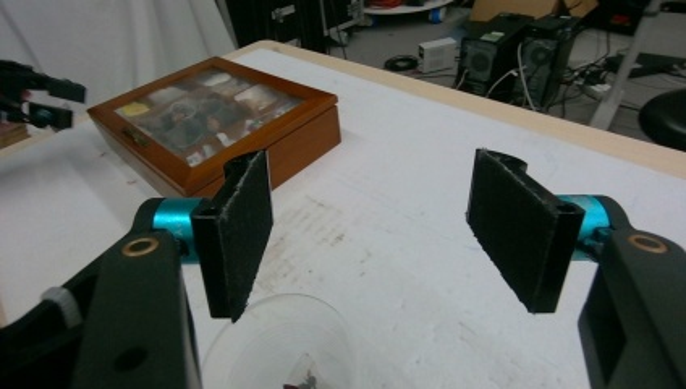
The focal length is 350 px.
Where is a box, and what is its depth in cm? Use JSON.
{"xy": [220, 111], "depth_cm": 42.0}
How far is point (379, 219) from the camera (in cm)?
33.8
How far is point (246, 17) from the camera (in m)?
1.865
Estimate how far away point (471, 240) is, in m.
0.308
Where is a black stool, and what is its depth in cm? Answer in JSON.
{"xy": [664, 111], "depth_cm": 81.4}
